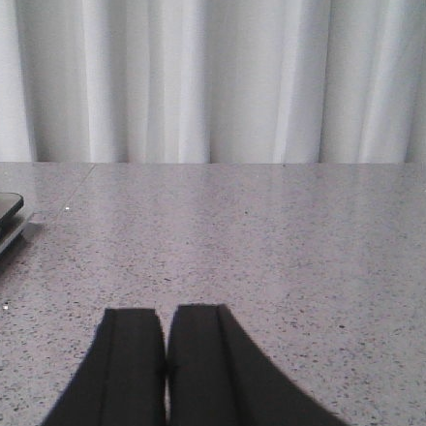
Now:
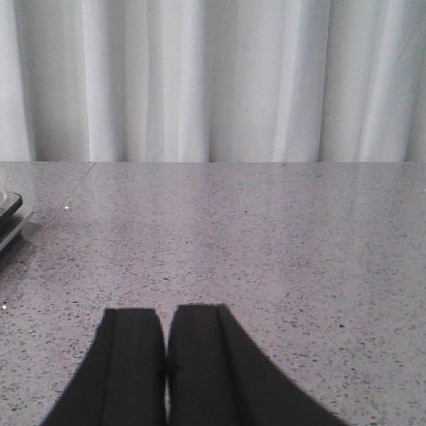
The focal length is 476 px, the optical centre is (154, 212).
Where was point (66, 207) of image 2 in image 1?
[67, 208]
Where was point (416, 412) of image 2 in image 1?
[416, 413]
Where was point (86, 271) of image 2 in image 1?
[87, 272]
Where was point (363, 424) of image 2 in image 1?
[363, 424]
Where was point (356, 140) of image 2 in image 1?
[357, 141]
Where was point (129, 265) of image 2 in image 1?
[130, 266]
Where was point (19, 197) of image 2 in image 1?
[21, 198]
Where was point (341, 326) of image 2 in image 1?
[341, 327]
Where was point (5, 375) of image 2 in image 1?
[6, 375]
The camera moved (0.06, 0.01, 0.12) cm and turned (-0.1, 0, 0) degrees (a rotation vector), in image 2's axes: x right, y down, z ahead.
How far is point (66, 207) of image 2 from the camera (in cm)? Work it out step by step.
In image 1: (67, 208)
Lens distortion: small
With the camera's turn undone = (67, 208) rotated by (0.1, 0, 0) degrees = (67, 207)
Shift in x = 67 − 66 = 1 px, too small to triangulate
Depth ≈ 53.7 cm
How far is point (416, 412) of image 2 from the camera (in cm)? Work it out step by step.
In image 1: (416, 413)
Lens distortion: small
With the camera's turn undone = (416, 413) rotated by (0.1, 0, 0) degrees = (416, 412)
Shift in x = 416 − 416 = 0 px, too small to triangulate
Depth ≈ 25.5 cm
